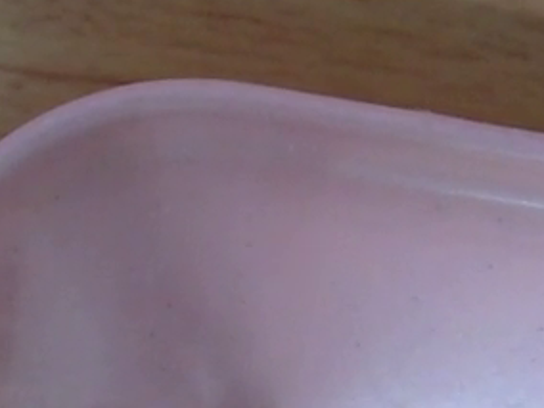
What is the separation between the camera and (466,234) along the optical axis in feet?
0.30

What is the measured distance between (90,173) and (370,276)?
35 mm

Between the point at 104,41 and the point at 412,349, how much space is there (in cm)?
5.3

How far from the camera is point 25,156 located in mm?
77

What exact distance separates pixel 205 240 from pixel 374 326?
0.02 metres

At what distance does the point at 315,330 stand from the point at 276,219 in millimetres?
15

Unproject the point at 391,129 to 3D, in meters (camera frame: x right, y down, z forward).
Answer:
(0.012, -0.007, 0.079)

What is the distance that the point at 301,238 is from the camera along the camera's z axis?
0.09 meters

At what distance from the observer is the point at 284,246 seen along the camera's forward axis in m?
0.09

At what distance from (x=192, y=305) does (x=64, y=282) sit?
0.02 meters

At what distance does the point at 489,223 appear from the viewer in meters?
0.09

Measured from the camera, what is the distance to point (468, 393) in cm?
9.7

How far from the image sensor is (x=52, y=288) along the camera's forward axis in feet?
0.30

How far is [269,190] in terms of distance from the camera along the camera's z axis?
0.291 feet

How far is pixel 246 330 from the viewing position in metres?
0.09

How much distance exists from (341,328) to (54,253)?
0.04 metres

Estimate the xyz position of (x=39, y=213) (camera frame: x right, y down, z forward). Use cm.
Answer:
(-2.7, 0.1, 8.6)

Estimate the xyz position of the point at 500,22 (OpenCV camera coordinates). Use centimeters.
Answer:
(2.5, -2.0, 8.7)
